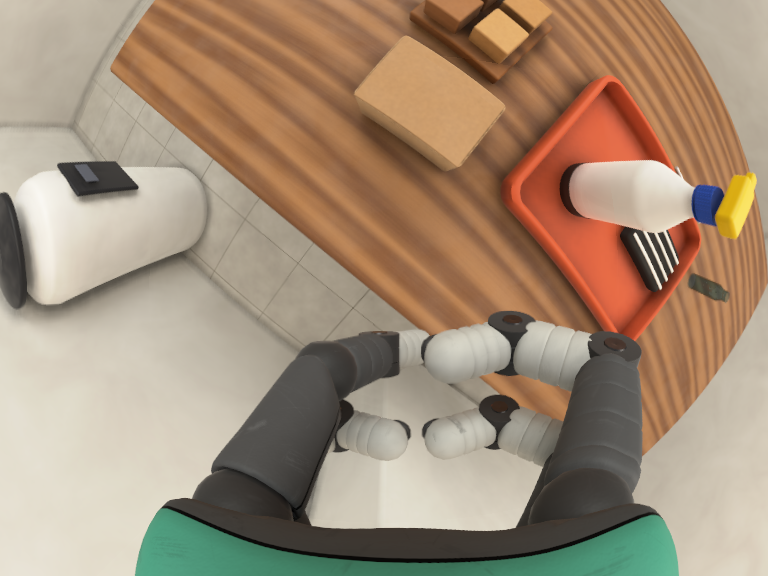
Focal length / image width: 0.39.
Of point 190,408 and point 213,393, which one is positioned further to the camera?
point 213,393

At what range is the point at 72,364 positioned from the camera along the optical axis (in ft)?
1.54

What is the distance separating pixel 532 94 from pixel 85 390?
3.649 feet

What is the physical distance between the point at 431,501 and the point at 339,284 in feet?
2.89

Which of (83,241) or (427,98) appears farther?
(83,241)

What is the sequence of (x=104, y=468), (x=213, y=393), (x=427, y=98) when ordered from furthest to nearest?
1. (x=213, y=393)
2. (x=104, y=468)
3. (x=427, y=98)

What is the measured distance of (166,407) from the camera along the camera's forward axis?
64.9 cm

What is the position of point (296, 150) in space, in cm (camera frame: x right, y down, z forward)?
(-10.9, -17.1, 33.3)

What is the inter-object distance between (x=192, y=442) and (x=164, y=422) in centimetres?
9.7

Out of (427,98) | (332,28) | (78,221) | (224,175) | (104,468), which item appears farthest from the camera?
(224,175)

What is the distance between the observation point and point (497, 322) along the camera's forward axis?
89 mm

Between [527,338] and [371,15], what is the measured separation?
0.42 m

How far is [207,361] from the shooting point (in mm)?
899

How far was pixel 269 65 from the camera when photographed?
294 millimetres

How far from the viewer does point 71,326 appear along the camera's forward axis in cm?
52.7

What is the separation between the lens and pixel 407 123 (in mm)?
257

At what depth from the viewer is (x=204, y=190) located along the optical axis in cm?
110.8

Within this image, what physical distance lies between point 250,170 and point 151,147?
1.30 metres

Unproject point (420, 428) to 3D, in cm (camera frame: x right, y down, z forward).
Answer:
(11.9, 45.7, 89.3)

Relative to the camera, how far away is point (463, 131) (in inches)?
10.11

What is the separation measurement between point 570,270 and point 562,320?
0.345 ft

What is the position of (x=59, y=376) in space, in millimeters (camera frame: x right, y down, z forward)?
(-838, 228, 414)
